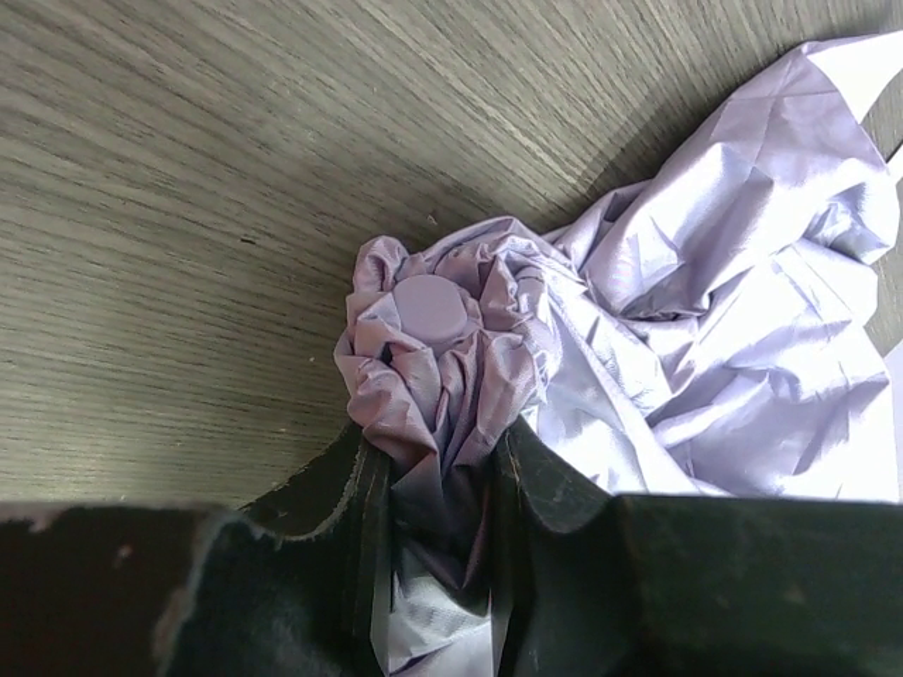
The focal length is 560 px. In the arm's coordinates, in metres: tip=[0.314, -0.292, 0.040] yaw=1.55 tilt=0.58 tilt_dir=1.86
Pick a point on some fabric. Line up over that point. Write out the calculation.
Fabric: at (675, 339)
Going straight down, the gripper lands at: (392, 350)
Error right in the picture ≈ 0.086 m
Error up in the picture ≈ -0.007 m
Picture right, in the arm's axes = (cos(yaw), sin(yaw)) = (cos(1.55), sin(1.55)) = (0.021, 1.000)
Picture up, in the arm's axes = (-sin(yaw), cos(yaw)) = (-1.000, 0.021)
Move = error right × picture right + error up × picture up = 0.086 × (0.021, 1.000) + (-0.007) × (-1.000, 0.021) = (0.009, 0.086) m
Goal = tip + move = (0.314, -0.292) + (0.009, 0.086) = (0.323, -0.206) m
Length of the move = √(0.009² + 0.086²) = 0.086 m
Lined up before the move (within 0.02 m)? 0.086 ≥ 0.02, so no
